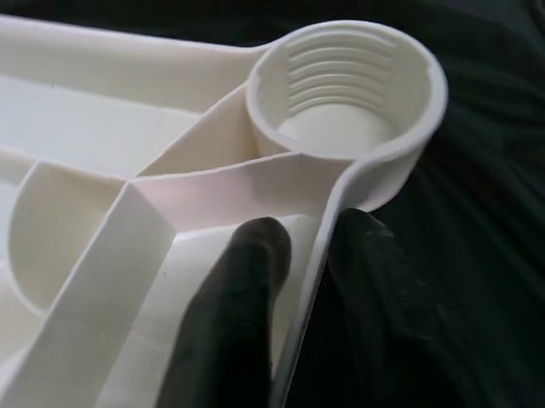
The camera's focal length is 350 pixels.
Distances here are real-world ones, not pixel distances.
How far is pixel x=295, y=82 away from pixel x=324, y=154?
about 3.9 cm

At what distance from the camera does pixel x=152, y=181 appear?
about 11.7 cm

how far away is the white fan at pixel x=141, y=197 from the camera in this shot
not in frame

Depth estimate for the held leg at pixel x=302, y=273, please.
held leg not visible

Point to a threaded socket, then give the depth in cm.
x=346, y=93, 13.9 cm

